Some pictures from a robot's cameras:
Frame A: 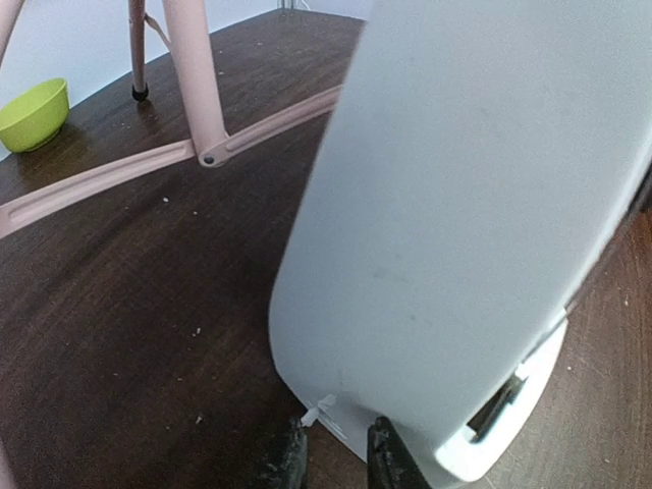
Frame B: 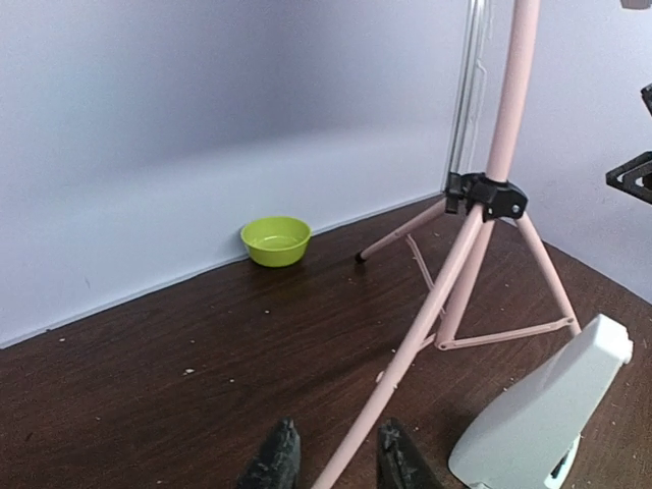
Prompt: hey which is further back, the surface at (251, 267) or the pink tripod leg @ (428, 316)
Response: the surface at (251, 267)

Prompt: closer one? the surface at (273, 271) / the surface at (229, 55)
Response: the surface at (229, 55)

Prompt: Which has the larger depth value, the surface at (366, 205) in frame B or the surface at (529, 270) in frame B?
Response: the surface at (366, 205) in frame B

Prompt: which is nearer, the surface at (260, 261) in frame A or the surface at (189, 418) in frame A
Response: the surface at (189, 418) in frame A

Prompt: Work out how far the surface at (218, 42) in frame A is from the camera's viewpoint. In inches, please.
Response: approximately 17.5 inches

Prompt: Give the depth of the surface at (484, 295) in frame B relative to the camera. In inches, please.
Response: approximately 20.4 inches

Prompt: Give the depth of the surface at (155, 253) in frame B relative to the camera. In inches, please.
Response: approximately 19.2 inches

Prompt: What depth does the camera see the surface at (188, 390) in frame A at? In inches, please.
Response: approximately 6.0 inches

